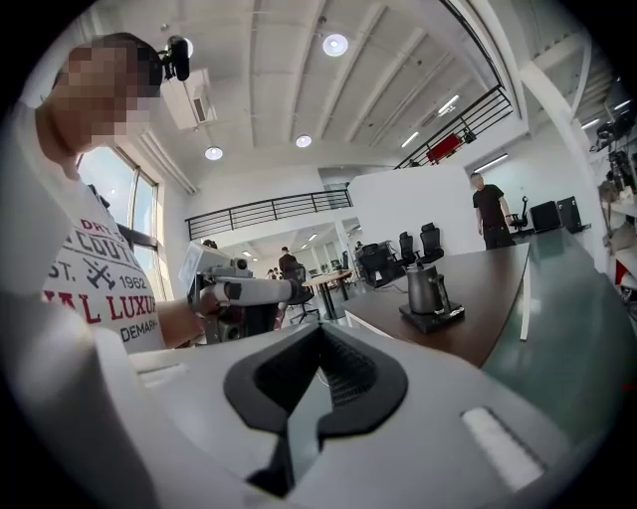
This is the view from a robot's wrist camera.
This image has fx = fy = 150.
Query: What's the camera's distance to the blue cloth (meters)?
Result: I don't see a blue cloth.
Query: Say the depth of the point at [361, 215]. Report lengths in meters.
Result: Approximately 4.90m.
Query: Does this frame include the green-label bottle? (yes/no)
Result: No.
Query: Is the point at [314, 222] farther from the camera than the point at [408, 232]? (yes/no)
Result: Yes.
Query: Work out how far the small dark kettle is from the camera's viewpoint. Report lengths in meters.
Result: Approximately 0.39m.
